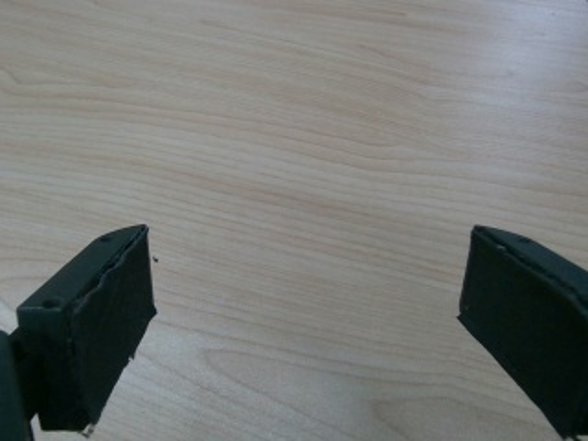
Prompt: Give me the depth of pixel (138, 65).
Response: 24.4 centimetres

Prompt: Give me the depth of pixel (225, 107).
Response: 22.0 centimetres

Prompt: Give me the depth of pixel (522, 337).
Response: 8.1 centimetres

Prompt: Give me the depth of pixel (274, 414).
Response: 12.5 centimetres

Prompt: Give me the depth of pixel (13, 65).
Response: 23.9 centimetres

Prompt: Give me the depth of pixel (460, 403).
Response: 13.1 centimetres

